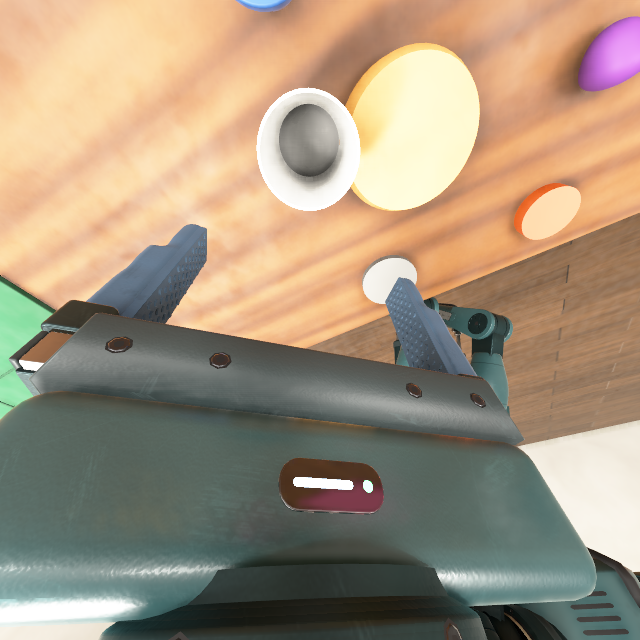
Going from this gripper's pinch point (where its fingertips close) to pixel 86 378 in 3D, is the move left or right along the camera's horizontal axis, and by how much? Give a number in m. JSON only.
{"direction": "left", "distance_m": 0.035}

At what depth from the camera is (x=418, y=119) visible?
20.3 centimetres

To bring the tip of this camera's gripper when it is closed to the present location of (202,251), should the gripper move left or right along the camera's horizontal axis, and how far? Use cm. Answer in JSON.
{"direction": "left", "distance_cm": 5.2}

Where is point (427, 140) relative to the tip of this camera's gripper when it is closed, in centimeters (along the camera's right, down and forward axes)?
(9.8, -12.0, 6.2)

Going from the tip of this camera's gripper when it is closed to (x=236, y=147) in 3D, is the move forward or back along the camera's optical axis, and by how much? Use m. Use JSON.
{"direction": "forward", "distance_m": 0.088}

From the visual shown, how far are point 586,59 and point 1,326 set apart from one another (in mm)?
707

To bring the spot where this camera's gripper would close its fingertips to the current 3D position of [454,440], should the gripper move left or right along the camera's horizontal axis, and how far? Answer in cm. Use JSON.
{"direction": "right", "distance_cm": 4.0}

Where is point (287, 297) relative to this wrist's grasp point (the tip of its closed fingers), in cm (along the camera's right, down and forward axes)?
(-3.7, -0.1, 20.1)

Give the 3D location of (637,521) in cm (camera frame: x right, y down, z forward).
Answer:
(247.4, 157.0, 197.2)

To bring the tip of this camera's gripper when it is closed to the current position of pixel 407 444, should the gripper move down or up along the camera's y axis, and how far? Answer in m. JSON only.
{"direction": "down", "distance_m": 0.057}

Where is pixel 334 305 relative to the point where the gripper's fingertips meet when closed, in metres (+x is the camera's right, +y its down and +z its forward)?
(0.029, 0.009, 0.212)

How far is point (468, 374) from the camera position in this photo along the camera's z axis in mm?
101

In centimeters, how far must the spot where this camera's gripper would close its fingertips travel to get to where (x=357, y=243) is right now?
17.3

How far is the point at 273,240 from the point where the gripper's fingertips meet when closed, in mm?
167

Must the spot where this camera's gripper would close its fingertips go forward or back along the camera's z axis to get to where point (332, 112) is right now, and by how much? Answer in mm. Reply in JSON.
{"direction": "forward", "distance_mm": 44}

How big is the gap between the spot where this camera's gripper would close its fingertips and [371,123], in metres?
0.149

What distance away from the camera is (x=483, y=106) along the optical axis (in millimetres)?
224

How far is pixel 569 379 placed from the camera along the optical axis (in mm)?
1872

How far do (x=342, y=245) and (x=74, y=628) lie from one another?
4.662 meters

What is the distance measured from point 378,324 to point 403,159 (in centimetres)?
127.3
